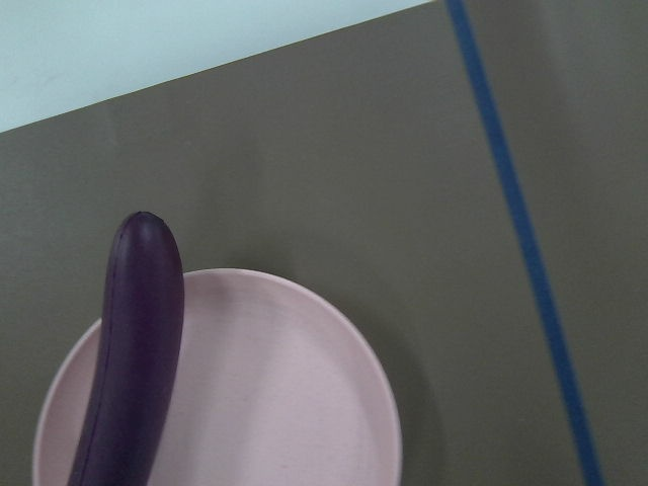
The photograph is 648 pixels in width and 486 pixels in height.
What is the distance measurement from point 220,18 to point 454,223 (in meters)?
0.198

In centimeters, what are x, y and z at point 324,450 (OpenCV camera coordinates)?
(0.0, 11.3, 25.9)

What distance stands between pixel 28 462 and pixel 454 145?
1.043 feet

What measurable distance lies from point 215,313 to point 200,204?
0.068m

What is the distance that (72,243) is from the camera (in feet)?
0.962

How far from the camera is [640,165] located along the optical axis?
0.261 meters

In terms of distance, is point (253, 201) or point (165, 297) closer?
point (165, 297)

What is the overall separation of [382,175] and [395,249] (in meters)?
0.044

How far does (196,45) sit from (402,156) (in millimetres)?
152

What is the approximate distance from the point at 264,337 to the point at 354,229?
3.20 inches

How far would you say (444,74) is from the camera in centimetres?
27.8

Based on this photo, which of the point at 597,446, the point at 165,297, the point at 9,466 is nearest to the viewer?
the point at 165,297

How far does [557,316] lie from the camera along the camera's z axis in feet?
0.846

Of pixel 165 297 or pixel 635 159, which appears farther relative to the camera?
pixel 635 159

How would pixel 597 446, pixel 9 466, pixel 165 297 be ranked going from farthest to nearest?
pixel 9 466 → pixel 597 446 → pixel 165 297

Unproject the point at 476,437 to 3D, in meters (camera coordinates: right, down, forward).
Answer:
(0.083, 0.106, 0.257)

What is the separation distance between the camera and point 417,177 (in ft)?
0.899

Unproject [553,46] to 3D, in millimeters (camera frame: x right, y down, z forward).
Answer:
(134, -116, 273)

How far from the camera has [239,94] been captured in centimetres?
29.1

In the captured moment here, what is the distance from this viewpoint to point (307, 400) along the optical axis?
26.3 centimetres

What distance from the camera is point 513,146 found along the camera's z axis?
0.270 metres

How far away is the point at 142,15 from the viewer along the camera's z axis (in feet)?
1.020
